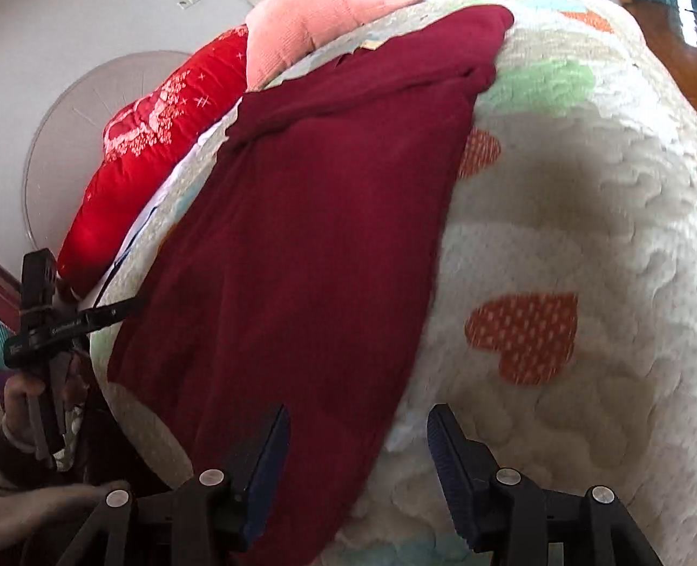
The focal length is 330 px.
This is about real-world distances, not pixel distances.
The straight-line distance between the point at column 128, row 271 and the point at column 413, row 541 is 572 millimeters.
The camera sees the point at column 327, row 445 at a depth of 137 millimeters.
How much farther the point at column 306, row 345 is than the point at column 391, row 497 from the camera: 53 millimeters.
Between the point at column 128, row 271 and the point at column 266, row 454, the one that comes first in depth is the point at column 266, row 454.
Seen from the camera, the point at column 241, row 534 lies at a depth of 58 millimeters.
As far as I can tell, the point at column 413, row 541 is 99 millimeters from the camera.
From the point at column 306, row 345 to the point at column 241, row 534 it is 112 millimeters.
